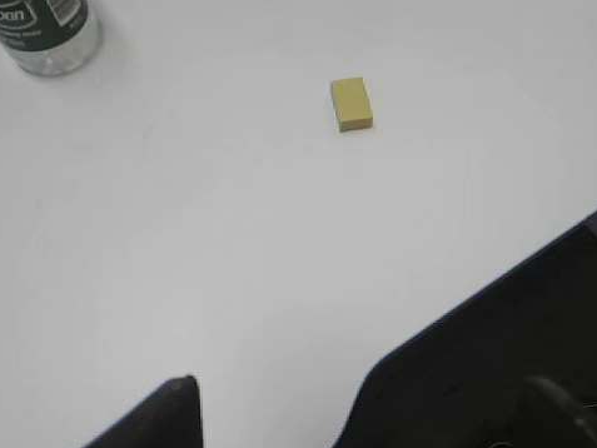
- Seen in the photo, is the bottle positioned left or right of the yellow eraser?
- Left
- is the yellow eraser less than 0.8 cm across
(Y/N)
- N
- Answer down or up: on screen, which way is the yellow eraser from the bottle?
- Down
